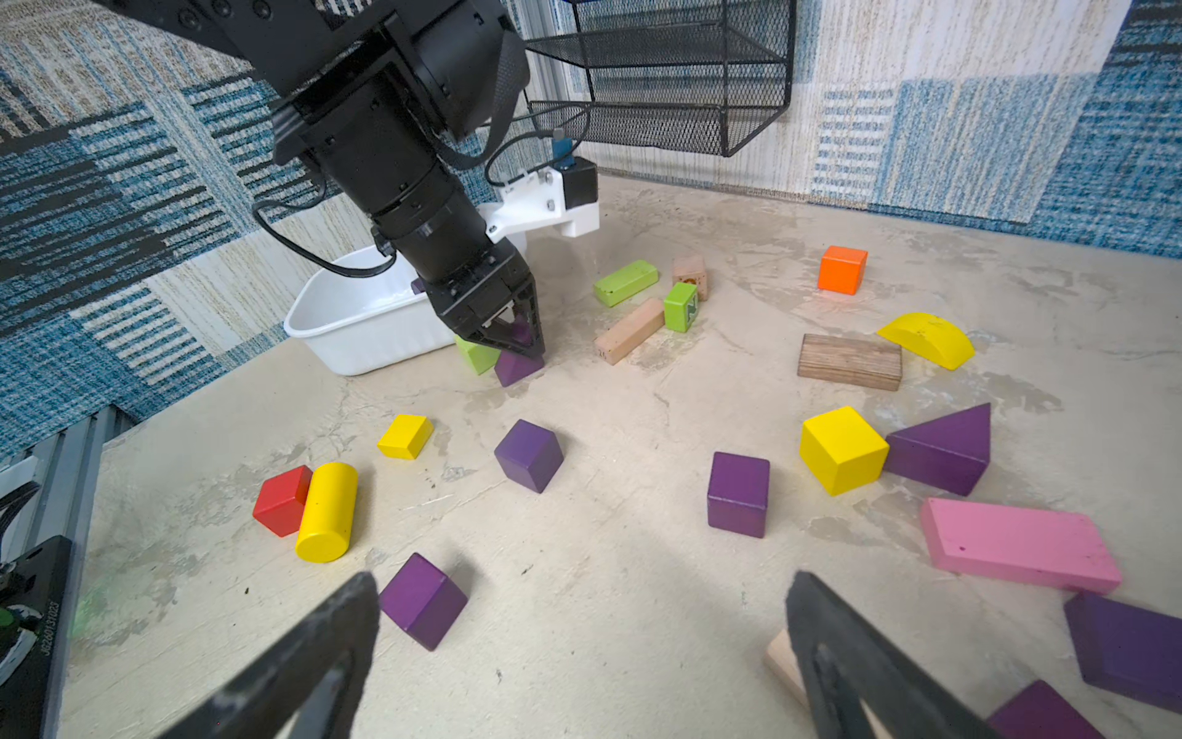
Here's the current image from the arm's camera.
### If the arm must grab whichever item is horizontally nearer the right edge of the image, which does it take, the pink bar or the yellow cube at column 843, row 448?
the pink bar

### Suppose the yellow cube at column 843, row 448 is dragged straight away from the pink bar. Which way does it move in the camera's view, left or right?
left

